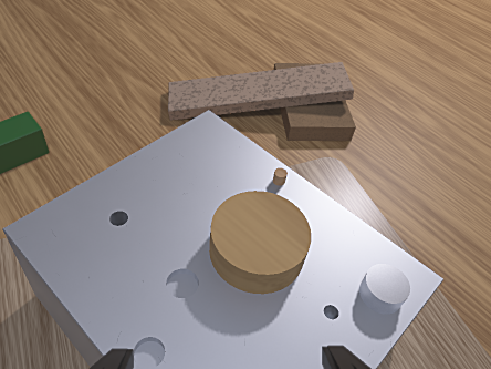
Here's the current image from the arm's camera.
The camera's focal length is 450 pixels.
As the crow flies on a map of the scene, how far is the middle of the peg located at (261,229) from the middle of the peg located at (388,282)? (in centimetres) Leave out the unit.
6.7
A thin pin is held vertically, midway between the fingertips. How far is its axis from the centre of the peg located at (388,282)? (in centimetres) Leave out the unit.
10.7
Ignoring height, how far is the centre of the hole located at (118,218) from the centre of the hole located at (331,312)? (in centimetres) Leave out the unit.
12.3
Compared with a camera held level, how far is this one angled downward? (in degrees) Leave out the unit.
49
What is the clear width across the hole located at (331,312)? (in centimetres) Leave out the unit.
0.8
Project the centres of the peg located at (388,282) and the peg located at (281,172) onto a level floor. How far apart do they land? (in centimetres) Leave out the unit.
8.7
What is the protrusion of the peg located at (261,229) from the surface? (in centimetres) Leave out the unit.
1.9
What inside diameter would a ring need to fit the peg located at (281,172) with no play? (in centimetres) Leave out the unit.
0.8
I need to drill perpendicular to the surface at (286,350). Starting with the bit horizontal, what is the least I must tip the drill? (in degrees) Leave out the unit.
90
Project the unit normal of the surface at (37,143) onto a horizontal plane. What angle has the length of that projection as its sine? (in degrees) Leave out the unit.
90
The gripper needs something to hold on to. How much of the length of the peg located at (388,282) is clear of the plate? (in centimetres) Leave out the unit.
1.2
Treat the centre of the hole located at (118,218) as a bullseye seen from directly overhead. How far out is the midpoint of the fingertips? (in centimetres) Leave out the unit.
11.9
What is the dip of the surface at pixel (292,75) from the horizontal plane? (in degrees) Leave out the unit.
9
